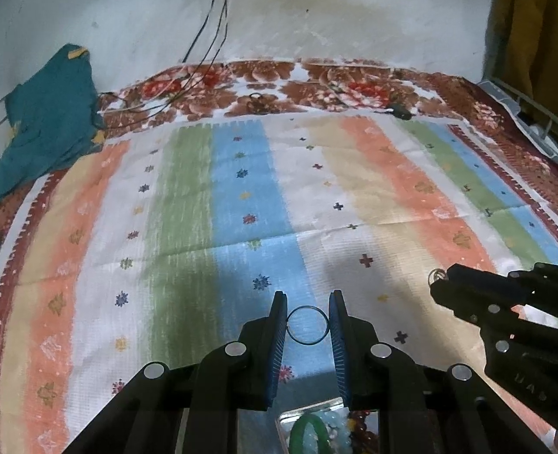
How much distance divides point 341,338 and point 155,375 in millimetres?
63

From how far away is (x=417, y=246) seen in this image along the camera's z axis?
36.4 cm

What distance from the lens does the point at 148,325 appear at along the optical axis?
0.28m

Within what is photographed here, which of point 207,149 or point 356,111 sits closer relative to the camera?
point 207,149

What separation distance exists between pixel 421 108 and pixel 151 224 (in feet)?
2.85

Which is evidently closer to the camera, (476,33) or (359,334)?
(359,334)

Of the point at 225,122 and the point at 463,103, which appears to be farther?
the point at 463,103

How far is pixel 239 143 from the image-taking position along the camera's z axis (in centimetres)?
55.4

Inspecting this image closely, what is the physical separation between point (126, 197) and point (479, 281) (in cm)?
52.0

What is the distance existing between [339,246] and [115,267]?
32.5 cm

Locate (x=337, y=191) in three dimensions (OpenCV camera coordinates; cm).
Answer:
(9.9, -6.2, 44.8)

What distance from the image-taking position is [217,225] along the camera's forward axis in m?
0.40

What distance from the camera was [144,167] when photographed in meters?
0.50

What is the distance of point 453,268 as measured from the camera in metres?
0.15

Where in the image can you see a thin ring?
[308, 326]

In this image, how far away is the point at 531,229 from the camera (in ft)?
1.30

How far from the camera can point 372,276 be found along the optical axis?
1.081ft

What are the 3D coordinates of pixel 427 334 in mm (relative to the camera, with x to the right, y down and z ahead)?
(178, 130, 269)

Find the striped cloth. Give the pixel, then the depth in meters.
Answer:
(181, 217), 0.406 meters
